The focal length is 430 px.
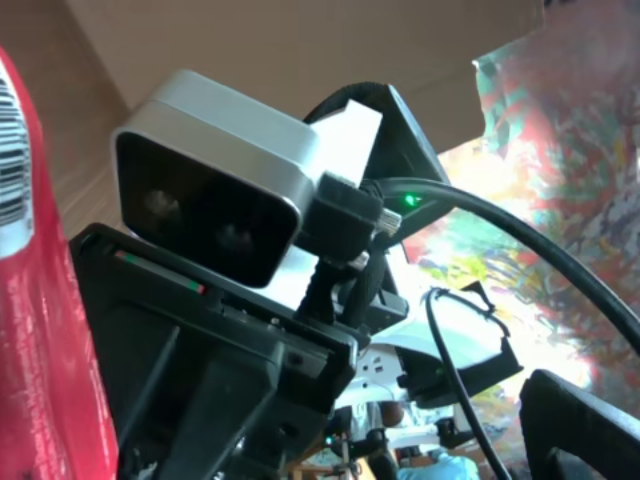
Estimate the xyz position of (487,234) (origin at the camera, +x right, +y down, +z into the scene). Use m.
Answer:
(1.077, -0.038, 2.847)

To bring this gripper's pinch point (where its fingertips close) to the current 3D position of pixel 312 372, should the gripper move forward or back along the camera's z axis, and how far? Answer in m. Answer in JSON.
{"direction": "forward", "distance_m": 0.041}

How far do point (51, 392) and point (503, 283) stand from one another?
3.248 meters

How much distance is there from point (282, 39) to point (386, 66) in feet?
0.680

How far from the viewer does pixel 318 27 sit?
79.9 cm

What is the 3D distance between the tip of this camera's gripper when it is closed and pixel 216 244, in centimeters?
3.9

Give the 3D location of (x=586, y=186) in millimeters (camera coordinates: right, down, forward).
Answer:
(1565, -318, 2613)

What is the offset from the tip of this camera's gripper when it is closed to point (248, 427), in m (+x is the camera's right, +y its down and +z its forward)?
(-0.013, 0.014, 0.014)

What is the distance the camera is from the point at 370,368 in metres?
0.450

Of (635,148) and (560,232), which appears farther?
(560,232)

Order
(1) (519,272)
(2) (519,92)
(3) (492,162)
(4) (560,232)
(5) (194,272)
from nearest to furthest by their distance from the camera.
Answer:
(5) (194,272) → (2) (519,92) → (3) (492,162) → (4) (560,232) → (1) (519,272)

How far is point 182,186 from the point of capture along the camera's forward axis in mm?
91

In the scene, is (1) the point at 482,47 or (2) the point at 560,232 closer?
(1) the point at 482,47

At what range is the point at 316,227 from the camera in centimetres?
9.8

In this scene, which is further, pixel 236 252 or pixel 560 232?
pixel 560 232

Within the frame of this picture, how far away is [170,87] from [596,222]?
3.198 m

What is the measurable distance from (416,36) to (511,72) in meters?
1.697

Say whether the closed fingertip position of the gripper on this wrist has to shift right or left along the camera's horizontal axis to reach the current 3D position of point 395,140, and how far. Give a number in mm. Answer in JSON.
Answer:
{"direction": "right", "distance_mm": 35}

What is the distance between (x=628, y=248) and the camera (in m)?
2.873

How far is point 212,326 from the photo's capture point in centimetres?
11.8

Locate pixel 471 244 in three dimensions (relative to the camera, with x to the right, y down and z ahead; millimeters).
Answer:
(988, 31, 2885)

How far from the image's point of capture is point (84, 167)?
25.10 inches

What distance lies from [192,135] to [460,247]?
9.713ft

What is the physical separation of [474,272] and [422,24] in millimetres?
2418

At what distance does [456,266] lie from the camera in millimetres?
2966

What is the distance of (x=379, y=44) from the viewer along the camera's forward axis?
826mm

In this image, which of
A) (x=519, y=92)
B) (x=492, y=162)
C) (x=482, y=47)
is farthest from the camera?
(x=492, y=162)
